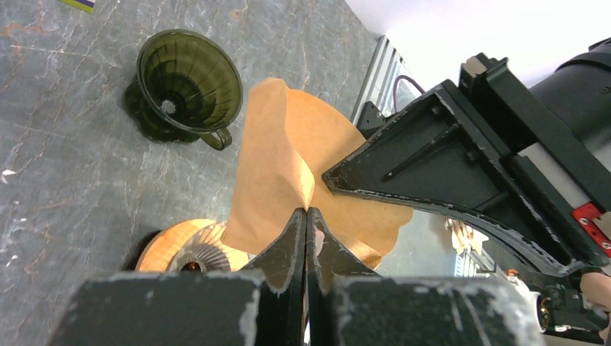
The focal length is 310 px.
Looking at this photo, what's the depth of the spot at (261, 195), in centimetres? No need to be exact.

16 centimetres

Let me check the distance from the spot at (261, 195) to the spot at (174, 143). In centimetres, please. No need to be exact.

25 centimetres

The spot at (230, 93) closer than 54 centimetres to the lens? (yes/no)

Yes

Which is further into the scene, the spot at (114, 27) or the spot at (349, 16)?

The spot at (349, 16)

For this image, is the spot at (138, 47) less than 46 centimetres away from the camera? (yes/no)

Yes

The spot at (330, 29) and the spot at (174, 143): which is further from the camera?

The spot at (330, 29)

